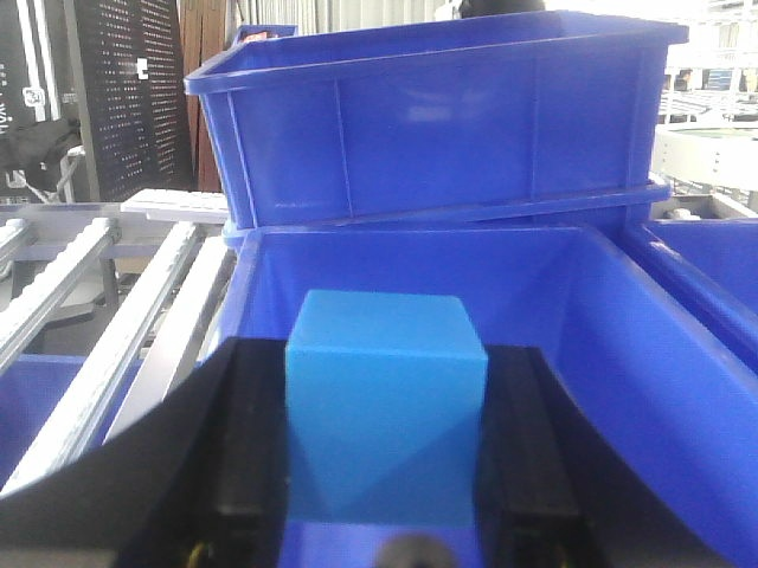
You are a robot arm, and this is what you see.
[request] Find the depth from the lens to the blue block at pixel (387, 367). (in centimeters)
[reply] Around 10cm
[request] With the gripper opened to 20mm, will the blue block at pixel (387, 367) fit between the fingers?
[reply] No
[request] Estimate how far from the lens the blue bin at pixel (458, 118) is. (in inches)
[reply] Around 22in
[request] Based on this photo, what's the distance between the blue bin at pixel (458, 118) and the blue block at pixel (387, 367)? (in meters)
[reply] Around 0.50m
